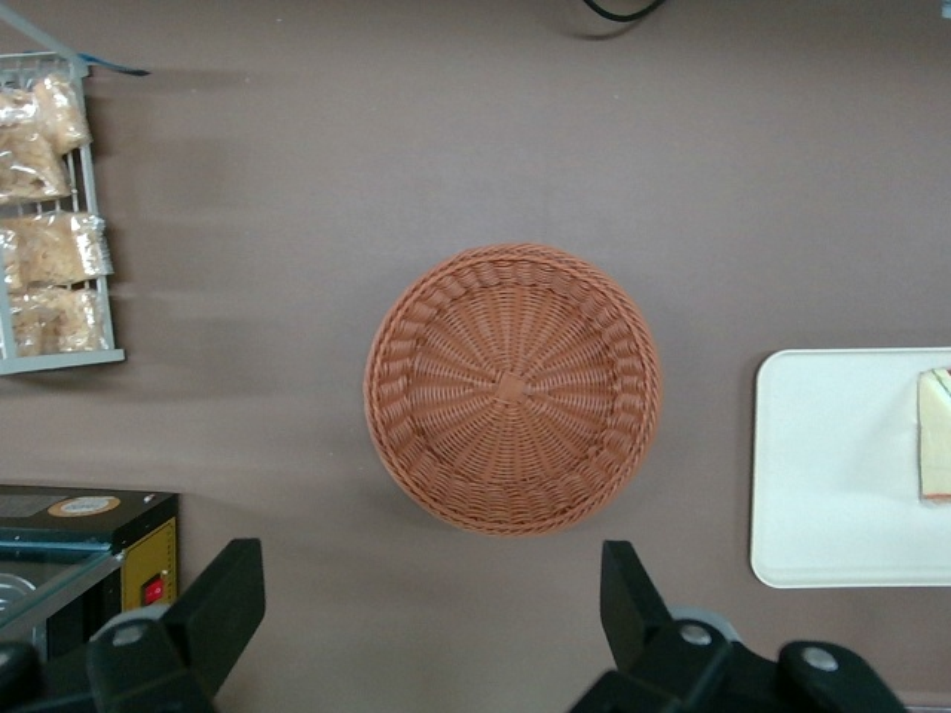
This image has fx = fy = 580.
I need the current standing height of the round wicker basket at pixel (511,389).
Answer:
58 mm
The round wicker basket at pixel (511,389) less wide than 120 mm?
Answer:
No
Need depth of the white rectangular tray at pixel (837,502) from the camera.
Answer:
634 mm
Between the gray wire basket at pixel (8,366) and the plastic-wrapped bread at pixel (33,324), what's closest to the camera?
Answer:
The gray wire basket
